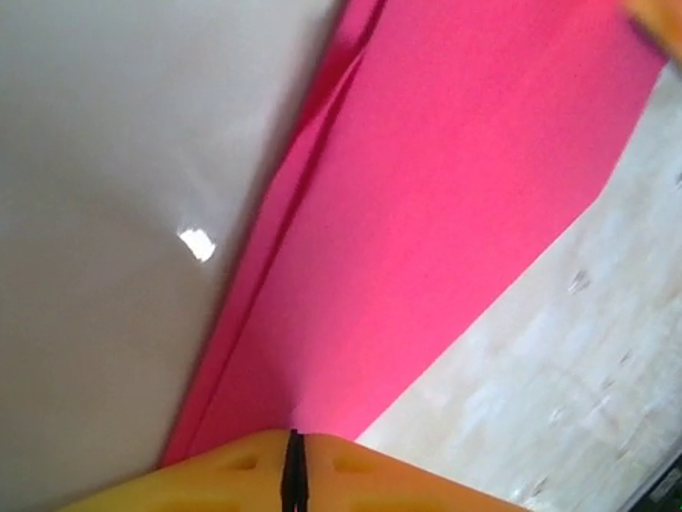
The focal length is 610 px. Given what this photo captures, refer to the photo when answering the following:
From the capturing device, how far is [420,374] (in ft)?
0.39

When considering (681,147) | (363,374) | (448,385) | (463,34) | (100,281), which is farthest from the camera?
(681,147)

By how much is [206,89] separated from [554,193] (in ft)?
0.28

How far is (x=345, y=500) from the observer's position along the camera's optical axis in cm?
7.1

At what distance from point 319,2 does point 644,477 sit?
15.50 inches

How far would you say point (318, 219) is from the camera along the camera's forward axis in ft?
0.26

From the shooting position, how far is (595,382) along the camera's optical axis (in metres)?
0.21

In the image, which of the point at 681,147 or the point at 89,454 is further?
the point at 681,147

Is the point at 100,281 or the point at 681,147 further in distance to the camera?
the point at 681,147

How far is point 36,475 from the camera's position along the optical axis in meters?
0.06

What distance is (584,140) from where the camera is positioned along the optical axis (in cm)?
12.2

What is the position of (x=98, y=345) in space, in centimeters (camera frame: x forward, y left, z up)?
(6.3, 2.6, -1.0)

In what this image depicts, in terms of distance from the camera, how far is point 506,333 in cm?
13.7

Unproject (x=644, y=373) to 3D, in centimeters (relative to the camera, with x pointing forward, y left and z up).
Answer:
(25.0, -12.0, -4.6)

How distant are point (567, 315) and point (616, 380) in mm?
82

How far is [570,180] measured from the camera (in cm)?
12.6

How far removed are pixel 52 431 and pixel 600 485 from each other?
0.935ft

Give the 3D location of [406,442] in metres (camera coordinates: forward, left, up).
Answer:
(0.126, -0.013, -0.038)

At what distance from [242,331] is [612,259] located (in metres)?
0.12

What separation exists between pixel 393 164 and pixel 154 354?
40 millimetres

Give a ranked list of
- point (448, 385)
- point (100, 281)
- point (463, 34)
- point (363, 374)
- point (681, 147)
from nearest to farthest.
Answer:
point (100, 281)
point (463, 34)
point (363, 374)
point (448, 385)
point (681, 147)

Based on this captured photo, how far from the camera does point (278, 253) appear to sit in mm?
75

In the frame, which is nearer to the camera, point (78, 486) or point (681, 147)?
point (78, 486)
